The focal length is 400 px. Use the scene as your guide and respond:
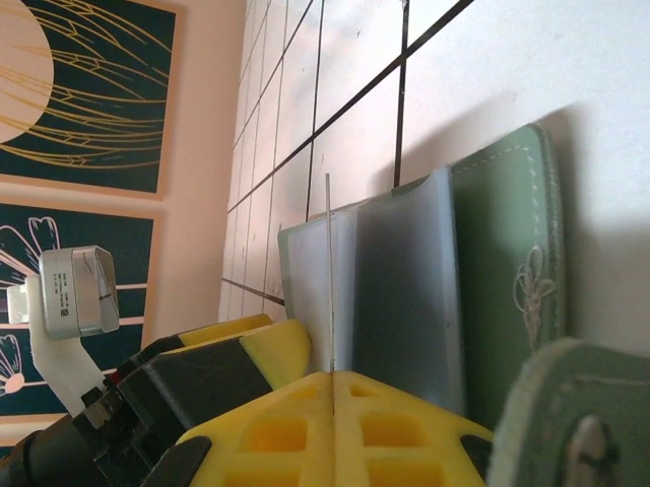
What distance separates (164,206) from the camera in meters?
0.644

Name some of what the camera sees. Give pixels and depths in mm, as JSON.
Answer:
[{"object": "card holder", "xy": [503, 264], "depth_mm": 84}]

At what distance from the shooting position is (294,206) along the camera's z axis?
10.27 inches

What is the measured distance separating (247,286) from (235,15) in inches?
21.26

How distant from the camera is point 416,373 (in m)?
0.107

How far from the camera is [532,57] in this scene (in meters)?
0.086

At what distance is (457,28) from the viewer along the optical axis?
11.2 centimetres

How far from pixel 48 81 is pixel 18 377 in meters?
0.440

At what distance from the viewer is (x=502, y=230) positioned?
8.4 cm

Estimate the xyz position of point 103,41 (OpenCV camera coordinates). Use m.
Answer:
(-0.350, -0.327, 0.628)

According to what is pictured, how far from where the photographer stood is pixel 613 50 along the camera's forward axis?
0.070 m

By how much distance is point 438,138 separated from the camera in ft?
0.383

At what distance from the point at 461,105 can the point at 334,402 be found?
8.3 centimetres

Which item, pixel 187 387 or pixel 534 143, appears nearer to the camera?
pixel 534 143

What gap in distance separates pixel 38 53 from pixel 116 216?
0.879ft

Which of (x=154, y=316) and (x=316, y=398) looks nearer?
(x=316, y=398)

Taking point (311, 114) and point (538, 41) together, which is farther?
point (311, 114)

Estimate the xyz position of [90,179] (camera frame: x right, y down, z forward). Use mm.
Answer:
(-361, -106, 615)
